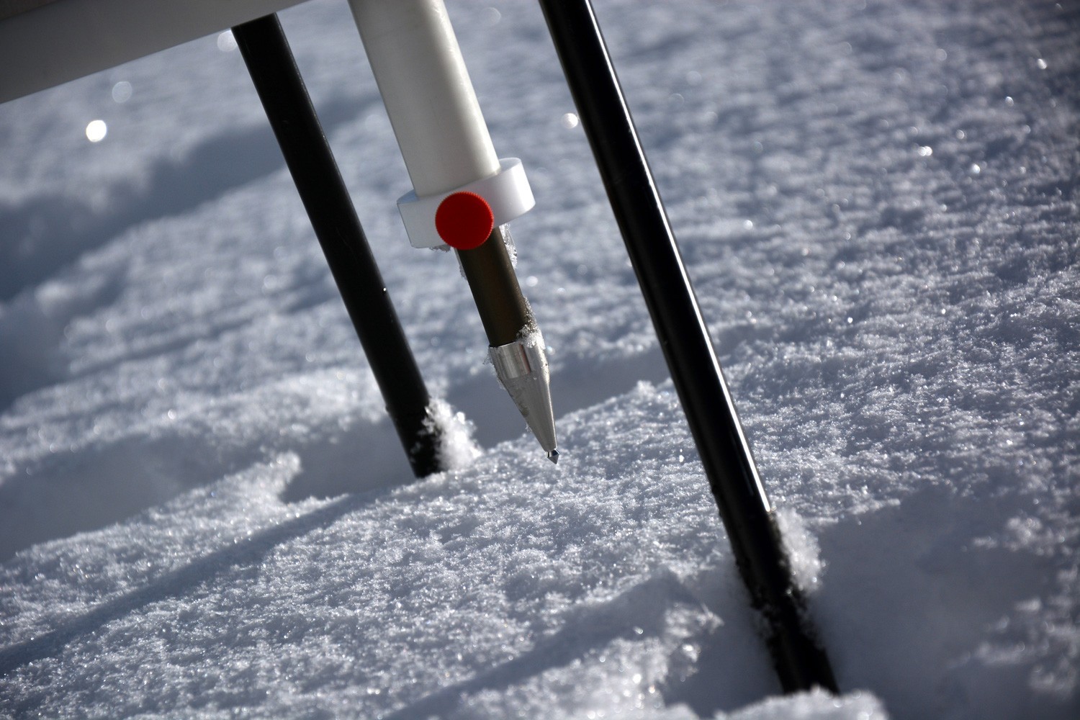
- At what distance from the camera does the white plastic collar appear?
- 442 mm.
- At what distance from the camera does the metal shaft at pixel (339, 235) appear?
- 559 mm.
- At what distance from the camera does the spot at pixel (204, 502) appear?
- 625 mm.
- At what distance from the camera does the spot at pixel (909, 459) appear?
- 475 mm.
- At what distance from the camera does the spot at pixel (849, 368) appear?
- 560 mm.
